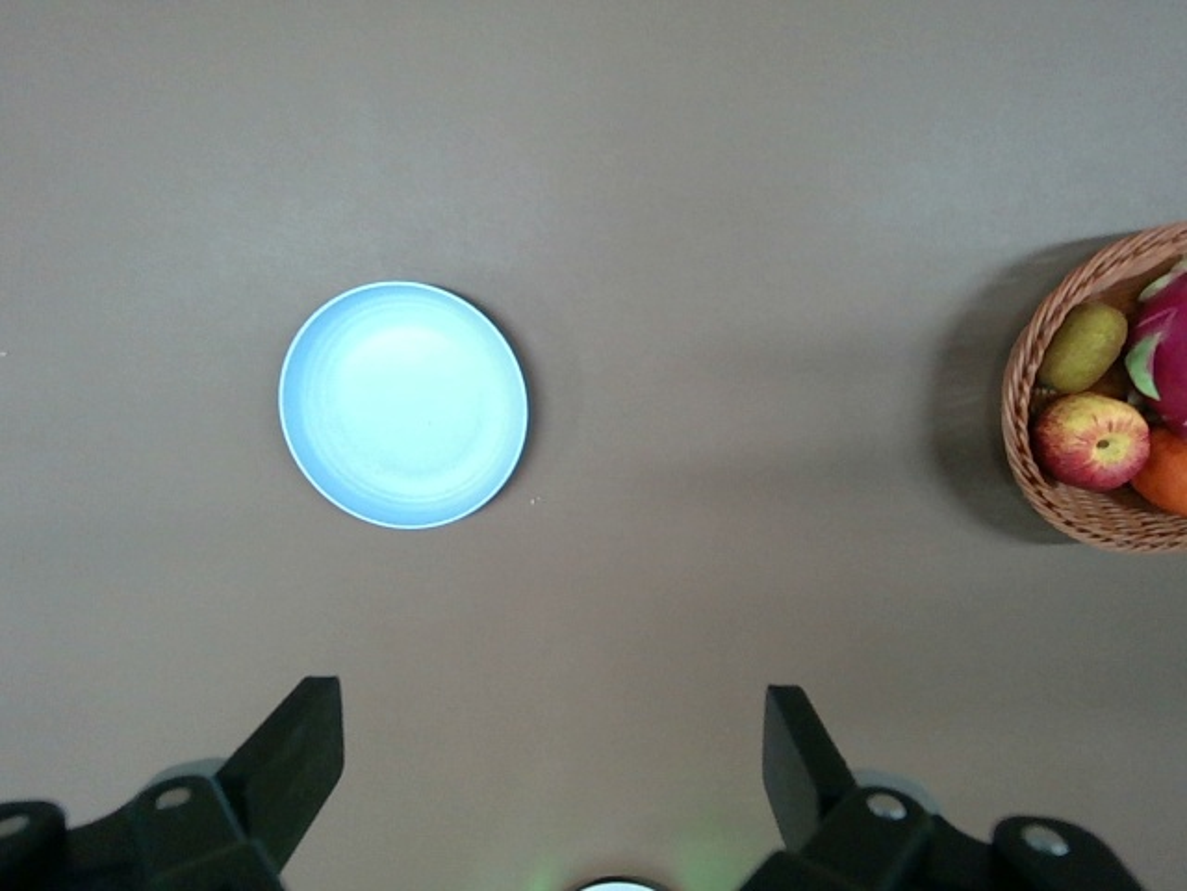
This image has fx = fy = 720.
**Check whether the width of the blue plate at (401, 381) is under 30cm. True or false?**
true

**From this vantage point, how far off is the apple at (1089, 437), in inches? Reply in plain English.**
The estimated depth of the apple at (1089, 437) from the camera is 20.2in.

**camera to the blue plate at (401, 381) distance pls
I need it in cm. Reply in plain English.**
The blue plate at (401, 381) lies at roughly 58.7cm from the camera.

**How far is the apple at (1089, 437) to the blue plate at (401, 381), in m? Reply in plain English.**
Straight-line distance, the apple at (1089, 437) to the blue plate at (401, 381): 0.523m.

